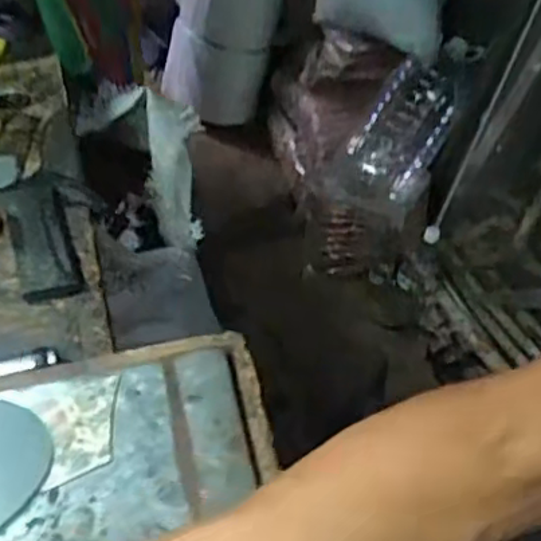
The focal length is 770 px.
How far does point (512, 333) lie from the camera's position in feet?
5.708

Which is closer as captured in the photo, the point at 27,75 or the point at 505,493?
the point at 505,493

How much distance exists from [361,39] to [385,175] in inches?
14.16

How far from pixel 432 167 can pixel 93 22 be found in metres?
0.995

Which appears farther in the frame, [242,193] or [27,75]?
[242,193]

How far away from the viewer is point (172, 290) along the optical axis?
1.239 meters

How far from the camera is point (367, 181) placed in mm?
1819

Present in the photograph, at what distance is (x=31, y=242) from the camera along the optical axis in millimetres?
754

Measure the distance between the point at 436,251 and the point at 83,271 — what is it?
1.193m

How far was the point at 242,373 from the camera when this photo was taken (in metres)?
0.625

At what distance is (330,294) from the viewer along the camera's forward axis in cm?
186.8

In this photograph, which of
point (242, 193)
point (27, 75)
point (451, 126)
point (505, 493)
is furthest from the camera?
point (242, 193)

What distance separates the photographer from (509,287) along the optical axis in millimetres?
1727

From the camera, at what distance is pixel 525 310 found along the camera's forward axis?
5.736 ft

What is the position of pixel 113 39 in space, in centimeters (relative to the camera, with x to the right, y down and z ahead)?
(-23.7, -34.7, 116.6)

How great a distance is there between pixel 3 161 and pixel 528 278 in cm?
126.6

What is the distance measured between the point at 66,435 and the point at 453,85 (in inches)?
59.07

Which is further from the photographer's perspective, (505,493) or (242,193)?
(242,193)

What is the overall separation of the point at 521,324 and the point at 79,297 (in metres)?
1.278

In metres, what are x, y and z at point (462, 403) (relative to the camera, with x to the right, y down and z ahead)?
(0.094, 0.066, 0.377)

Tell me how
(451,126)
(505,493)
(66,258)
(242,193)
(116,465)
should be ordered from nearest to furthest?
(505,493), (116,465), (66,258), (451,126), (242,193)

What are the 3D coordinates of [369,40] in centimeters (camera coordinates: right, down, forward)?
(24.3, -56.0, 190.7)

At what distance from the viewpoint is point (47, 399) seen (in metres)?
0.600
